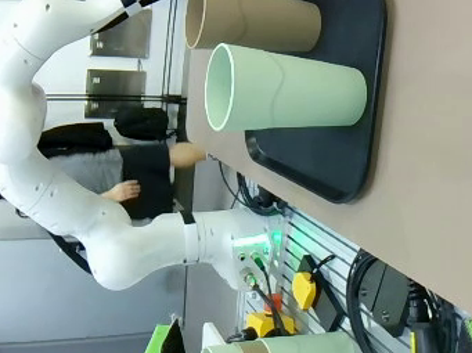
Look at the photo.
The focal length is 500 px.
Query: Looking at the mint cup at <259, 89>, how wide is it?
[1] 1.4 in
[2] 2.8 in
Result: [2] 2.8 in
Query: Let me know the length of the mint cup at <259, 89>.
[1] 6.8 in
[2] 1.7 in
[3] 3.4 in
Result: [1] 6.8 in
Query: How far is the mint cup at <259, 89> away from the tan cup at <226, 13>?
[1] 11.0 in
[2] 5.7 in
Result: [2] 5.7 in
